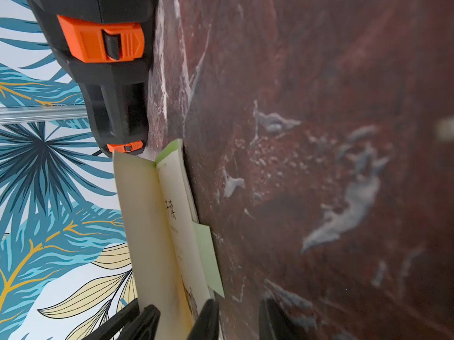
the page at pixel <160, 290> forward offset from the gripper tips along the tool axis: 66 millimetres
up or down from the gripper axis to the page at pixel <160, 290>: down
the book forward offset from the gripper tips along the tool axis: 88 millimetres
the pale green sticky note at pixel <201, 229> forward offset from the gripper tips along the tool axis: 68 millimetres
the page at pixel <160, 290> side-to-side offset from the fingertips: 68 millimetres to the left
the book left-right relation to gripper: left
